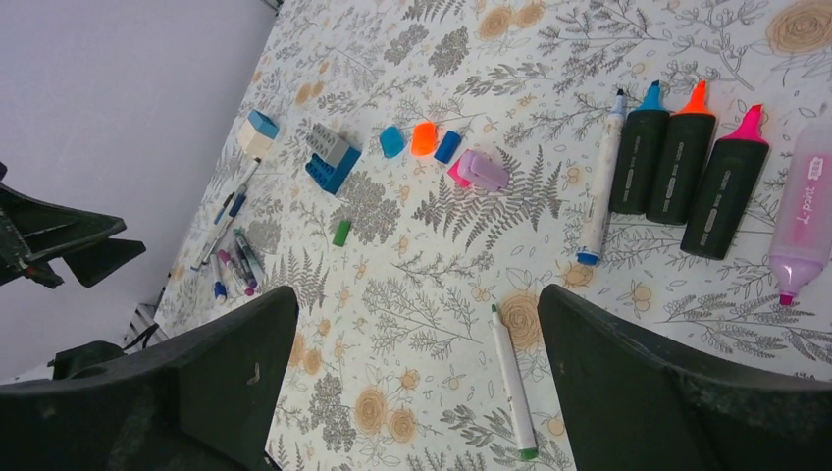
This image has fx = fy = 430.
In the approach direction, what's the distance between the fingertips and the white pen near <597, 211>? 12.6 cm
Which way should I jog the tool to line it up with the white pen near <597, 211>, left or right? right
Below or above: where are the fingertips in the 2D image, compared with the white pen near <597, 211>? below
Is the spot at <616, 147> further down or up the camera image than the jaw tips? up
